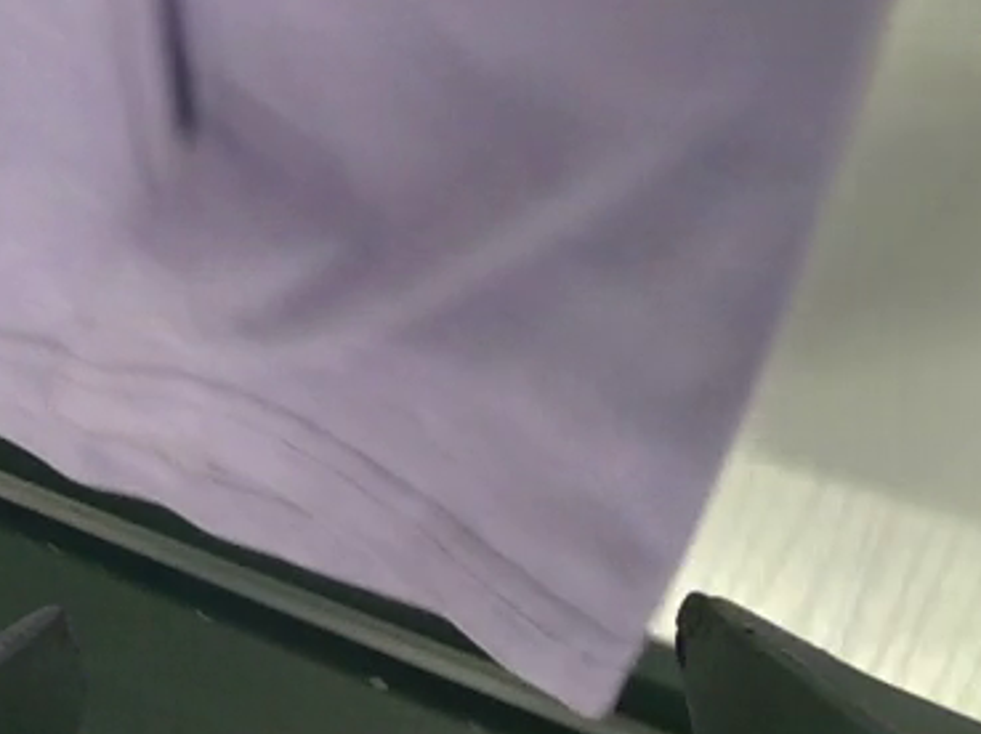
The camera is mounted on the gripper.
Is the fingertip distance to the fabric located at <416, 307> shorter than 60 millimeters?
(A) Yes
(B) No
B
